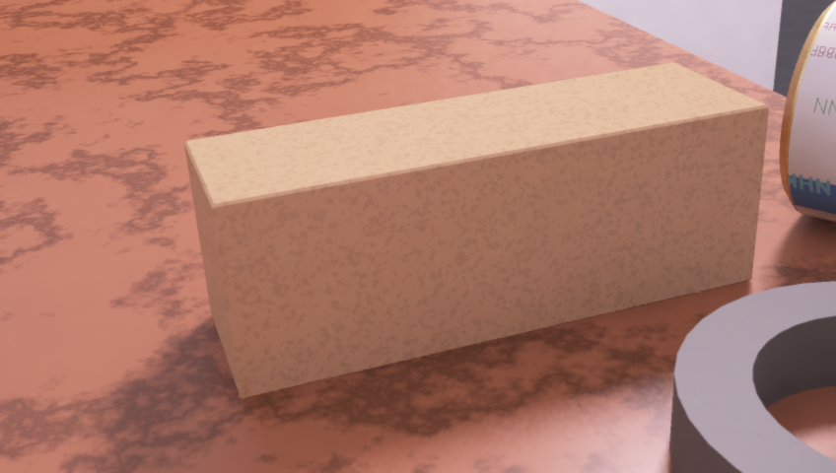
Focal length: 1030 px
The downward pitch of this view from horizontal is 26 deg.
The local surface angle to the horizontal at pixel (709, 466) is 90 deg.
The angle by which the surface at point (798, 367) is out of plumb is 0 deg.
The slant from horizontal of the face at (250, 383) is 90 deg.
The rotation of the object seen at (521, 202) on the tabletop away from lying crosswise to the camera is 19 deg.
